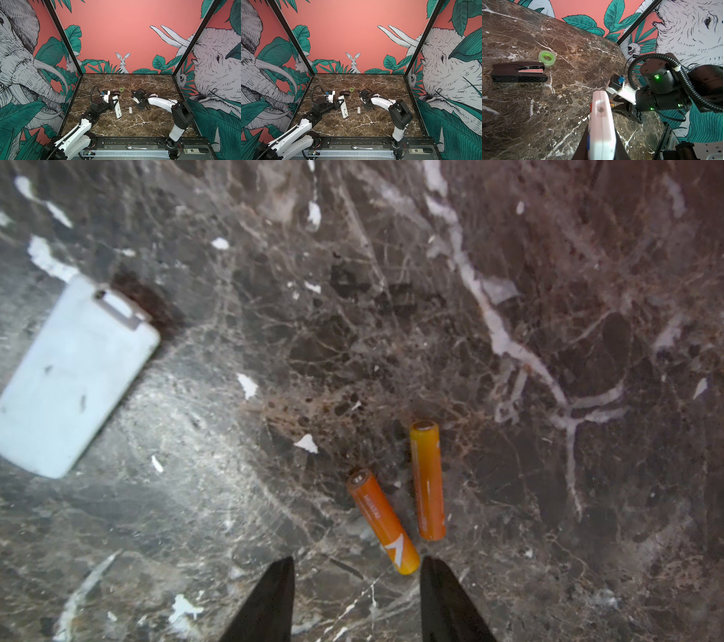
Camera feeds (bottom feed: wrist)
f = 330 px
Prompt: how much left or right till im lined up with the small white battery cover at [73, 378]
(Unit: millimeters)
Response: Left by 79 millimeters

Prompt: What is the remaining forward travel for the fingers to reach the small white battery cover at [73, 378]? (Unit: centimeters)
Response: Approximately 2.6 centimeters

